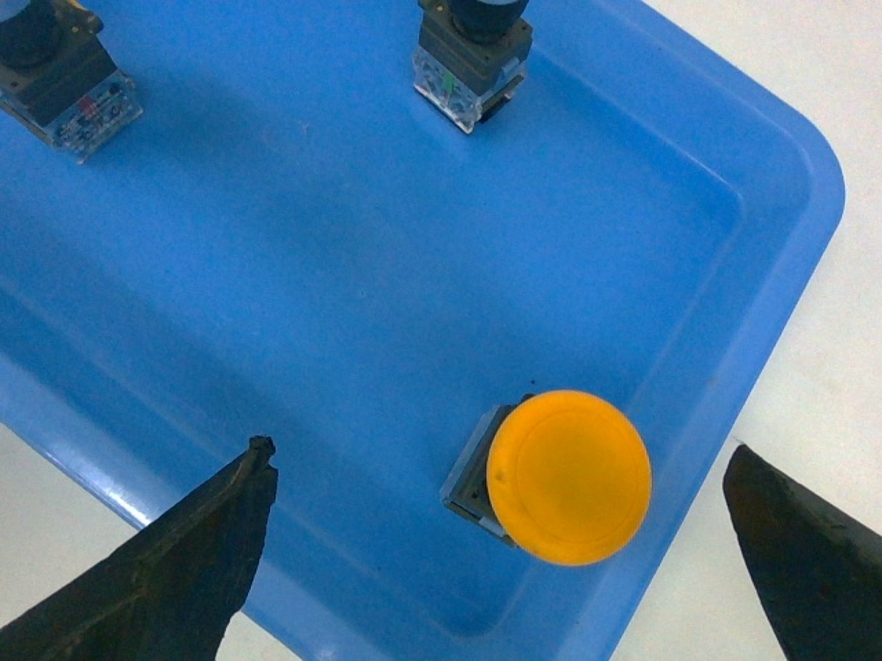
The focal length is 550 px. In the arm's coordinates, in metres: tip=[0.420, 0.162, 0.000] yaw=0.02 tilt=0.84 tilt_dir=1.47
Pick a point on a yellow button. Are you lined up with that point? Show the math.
Yellow button: pixel (568, 477)
Where the gripper would land if lowered straight down: (480, 475)
Error right in the image ≈ 0.018 m
Error up in the image ≈ 0.000 m
Image right, in the arm's axes = (cos(yaw), sin(yaw)) = (cos(0.02), sin(0.02)) = (1.000, 0.020)
Image up, in the arm's axes = (-sin(yaw), cos(yaw)) = (-0.020, 1.000)
Move = error right × image right + error up × image up = 0.018 × (1.000, 0.020) + 0.000 × (-0.020, 1.000) = (0.018, 0.000) m
Goal = tip + move = (0.420, 0.162) + (0.018, 0.000) = (0.438, 0.162) m
Length of the move = √(0.018² + 0.000²) = 0.018 m
Lined up (within 0.02 m)? 0.018 < 0.02, so yes
